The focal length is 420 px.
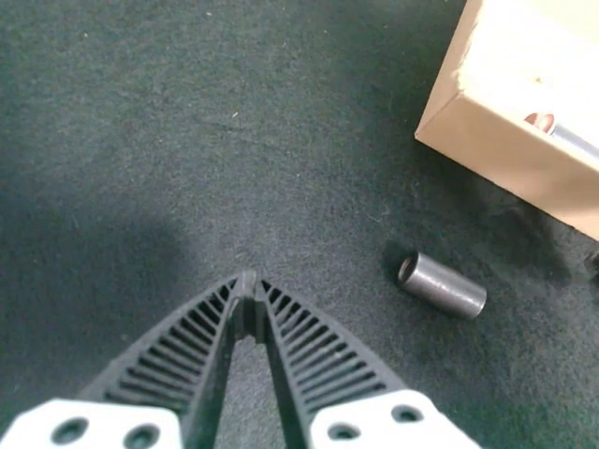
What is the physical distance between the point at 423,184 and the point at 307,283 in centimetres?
7.4

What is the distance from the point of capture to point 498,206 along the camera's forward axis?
203 mm

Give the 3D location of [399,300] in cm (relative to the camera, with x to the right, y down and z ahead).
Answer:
(4.5, 3.4, 17.5)

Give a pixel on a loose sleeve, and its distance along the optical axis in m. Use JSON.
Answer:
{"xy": [442, 286], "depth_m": 0.165}

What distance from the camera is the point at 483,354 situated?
177 millimetres

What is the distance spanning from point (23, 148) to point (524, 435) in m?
0.22

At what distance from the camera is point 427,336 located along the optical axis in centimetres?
17.3

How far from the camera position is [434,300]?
16.8 centimetres

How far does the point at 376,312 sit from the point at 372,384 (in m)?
0.09

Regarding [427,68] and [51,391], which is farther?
[427,68]

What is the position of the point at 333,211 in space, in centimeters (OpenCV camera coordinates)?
(1.9, -0.3, 18.3)

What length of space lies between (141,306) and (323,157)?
98 mm

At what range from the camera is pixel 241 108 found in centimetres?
19.1

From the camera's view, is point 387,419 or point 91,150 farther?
point 91,150

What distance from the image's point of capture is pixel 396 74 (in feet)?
0.71

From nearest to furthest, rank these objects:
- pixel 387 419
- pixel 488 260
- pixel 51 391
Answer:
1. pixel 387 419
2. pixel 51 391
3. pixel 488 260

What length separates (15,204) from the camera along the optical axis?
15.5 cm

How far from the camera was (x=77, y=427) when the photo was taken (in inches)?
2.88
